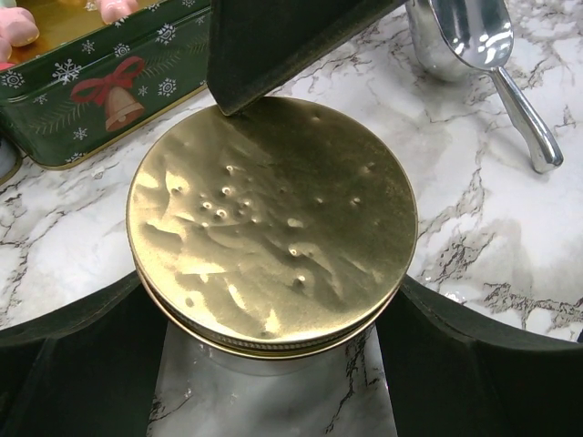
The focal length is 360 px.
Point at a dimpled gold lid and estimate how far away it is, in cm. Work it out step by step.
Location: (271, 214)
Edges: (132, 248), (413, 201)
Apparent size = sqrt((413 - 132)**2 + (248 - 201)**2) = 285 px
True size ~ 7.7 cm
Depth = focal length * true size / apparent size = 360 * 7.7 / 285 = 9.7 cm
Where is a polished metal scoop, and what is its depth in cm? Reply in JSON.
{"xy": [462, 36], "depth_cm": 20.4}
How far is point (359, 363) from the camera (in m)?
0.145
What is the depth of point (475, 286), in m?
0.167
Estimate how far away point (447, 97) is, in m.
0.227
